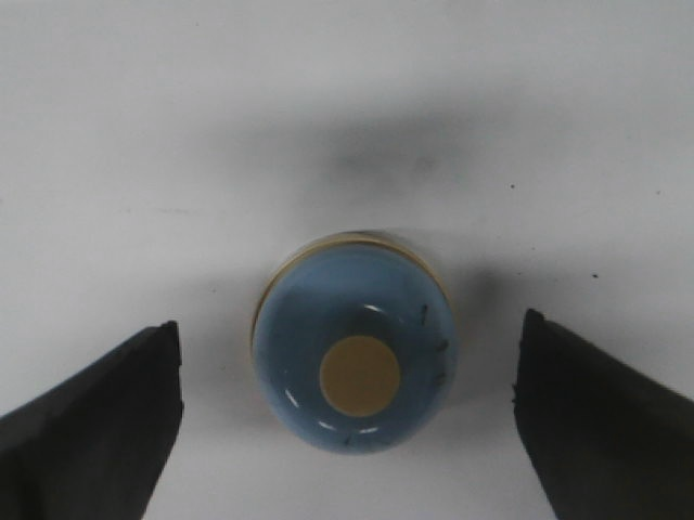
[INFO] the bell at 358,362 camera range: 13.5 centimetres
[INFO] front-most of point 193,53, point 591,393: Point 591,393
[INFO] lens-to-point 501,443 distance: 17.7 centimetres
